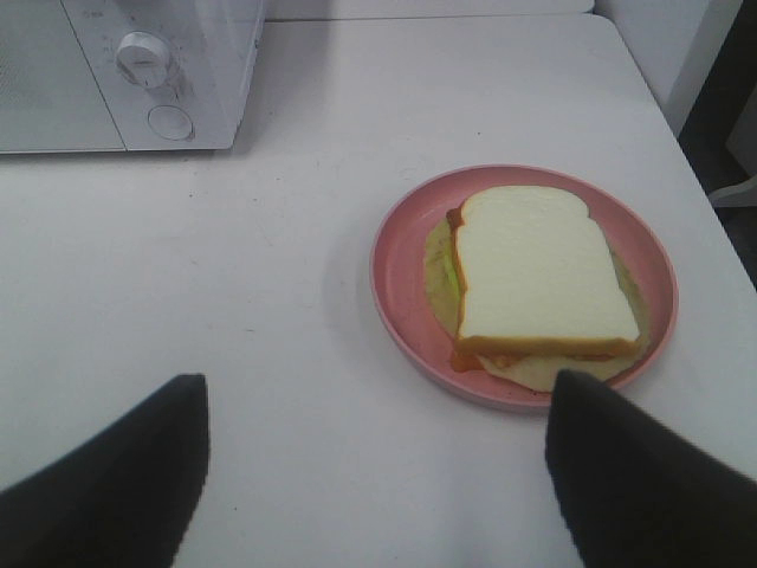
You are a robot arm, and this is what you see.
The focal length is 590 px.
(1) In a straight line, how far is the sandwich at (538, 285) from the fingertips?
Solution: 26.5 centimetres
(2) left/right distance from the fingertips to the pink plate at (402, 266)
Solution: 2.4 centimetres right
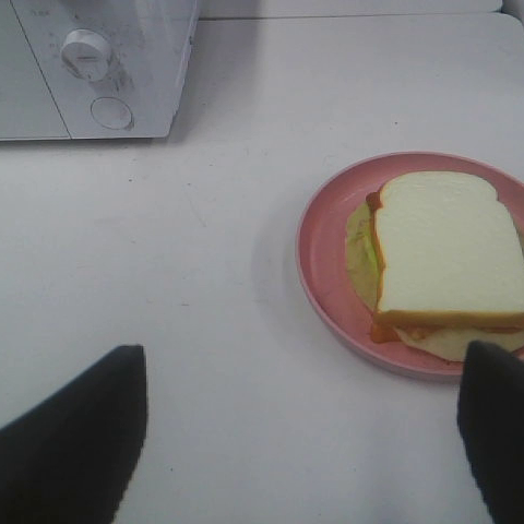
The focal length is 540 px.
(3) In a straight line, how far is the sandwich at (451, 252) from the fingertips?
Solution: 27.1 centimetres
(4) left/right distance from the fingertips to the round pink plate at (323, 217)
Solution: 2.3 centimetres right
